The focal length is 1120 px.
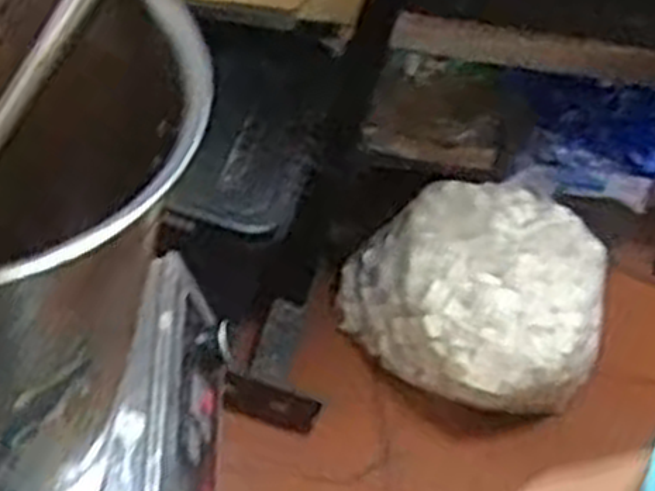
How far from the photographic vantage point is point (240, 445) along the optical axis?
1.790 meters

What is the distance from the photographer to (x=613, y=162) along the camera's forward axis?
2.230 metres

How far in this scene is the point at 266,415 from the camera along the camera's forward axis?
6.024ft

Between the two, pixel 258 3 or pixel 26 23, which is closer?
pixel 26 23

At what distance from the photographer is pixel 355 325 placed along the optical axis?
1.986 m

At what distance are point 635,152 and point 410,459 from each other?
0.772 meters

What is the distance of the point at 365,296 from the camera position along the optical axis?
192.3 cm

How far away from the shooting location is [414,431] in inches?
78.62

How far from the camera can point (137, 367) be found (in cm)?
77.1

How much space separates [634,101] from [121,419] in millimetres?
1653

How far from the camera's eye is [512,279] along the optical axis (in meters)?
1.893

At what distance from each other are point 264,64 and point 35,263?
1.536 m

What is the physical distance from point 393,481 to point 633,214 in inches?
33.15

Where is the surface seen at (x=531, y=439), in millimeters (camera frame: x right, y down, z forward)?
(343, 334, 2094)

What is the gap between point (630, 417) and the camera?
7.937ft

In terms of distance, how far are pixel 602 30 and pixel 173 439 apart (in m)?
1.490

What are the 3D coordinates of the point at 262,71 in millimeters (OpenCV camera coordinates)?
(-114, -305, 1950)

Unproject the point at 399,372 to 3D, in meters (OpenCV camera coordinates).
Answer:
(0.113, 0.212, 1.988)

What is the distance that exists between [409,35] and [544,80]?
27.2 centimetres

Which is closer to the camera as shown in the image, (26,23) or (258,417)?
(26,23)
